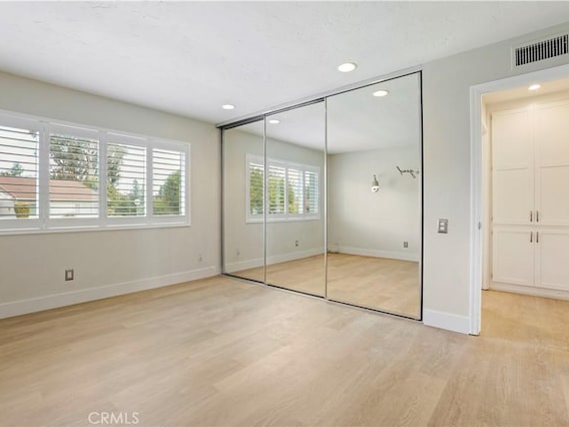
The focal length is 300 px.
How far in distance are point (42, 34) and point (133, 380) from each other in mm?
2750

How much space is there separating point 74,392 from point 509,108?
5453 millimetres

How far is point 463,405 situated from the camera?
1.81 meters

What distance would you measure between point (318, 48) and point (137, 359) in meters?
2.94

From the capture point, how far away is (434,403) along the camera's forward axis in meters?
1.82

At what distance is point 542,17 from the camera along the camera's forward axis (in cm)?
232

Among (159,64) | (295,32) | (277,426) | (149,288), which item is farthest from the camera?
(149,288)

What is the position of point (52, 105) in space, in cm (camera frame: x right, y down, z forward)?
(-264, -123, 335)

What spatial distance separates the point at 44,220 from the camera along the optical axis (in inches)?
130

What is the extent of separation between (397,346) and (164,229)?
11.1 ft

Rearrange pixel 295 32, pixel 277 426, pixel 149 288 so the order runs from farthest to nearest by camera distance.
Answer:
pixel 149 288, pixel 295 32, pixel 277 426

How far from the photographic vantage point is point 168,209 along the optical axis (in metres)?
4.46

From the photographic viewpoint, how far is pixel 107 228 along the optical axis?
380cm

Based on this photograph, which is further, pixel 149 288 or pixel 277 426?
pixel 149 288

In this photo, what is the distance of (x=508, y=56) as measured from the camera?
2632 mm

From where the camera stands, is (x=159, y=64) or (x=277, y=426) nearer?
(x=277, y=426)

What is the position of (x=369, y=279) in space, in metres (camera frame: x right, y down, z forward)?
(1.20, 0.94, 4.41)

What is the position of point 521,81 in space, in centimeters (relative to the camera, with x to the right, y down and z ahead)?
(194, -108, 258)

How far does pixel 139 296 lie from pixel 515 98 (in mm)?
5487

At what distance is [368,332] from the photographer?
2.82 metres

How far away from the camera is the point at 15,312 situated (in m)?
3.10

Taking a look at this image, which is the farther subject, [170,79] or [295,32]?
[170,79]

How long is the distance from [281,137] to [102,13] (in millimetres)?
3130
